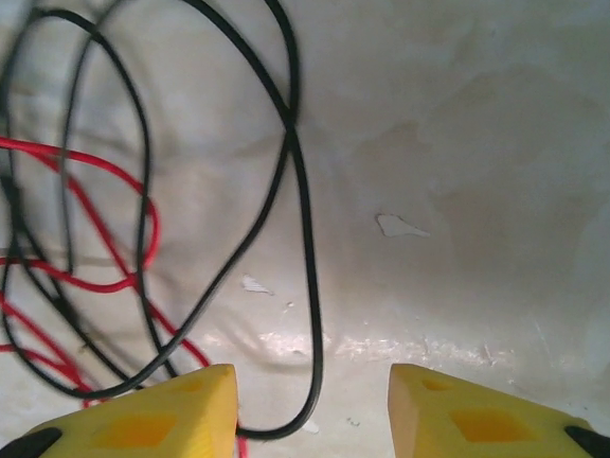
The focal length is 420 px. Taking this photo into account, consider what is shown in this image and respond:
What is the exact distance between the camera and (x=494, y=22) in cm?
11.0

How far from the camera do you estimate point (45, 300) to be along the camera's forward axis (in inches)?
6.67

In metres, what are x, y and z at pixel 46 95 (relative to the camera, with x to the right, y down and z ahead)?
(-0.094, -0.048, 0.151)

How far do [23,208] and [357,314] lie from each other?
135mm

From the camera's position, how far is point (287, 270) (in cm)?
13.9

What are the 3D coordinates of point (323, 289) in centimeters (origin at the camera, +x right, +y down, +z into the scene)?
(0.6, 2.0, 13.7)

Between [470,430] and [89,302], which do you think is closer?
[470,430]

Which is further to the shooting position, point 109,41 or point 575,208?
point 109,41

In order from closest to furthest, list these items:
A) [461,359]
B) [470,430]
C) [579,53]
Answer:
[470,430] → [579,53] → [461,359]

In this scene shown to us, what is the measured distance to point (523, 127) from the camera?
113mm

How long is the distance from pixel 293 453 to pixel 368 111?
0.122 metres

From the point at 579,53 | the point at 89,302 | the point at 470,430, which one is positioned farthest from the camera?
the point at 89,302

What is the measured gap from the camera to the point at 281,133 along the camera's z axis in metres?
0.131

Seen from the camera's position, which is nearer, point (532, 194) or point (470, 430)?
point (470, 430)

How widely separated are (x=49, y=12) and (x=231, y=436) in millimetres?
149

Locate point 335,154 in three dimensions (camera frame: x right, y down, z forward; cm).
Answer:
(0.9, -2.3, 12.8)

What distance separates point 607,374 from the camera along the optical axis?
119 mm

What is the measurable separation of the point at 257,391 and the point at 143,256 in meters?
0.064

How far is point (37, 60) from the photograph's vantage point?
149 millimetres

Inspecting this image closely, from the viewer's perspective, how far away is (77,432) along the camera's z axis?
0.063 metres

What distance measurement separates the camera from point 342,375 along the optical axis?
0.141 meters

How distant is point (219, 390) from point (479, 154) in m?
0.092

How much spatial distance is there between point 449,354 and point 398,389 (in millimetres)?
53
